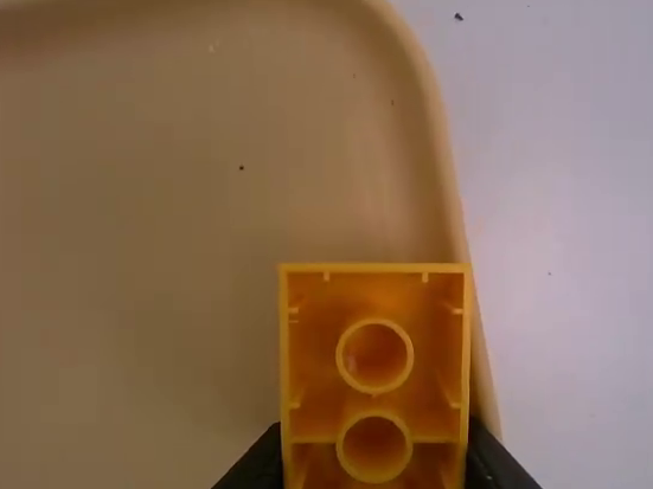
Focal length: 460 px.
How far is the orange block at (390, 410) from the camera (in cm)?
7.7
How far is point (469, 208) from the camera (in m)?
0.101
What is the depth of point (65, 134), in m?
0.095
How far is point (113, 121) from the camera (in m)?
0.095
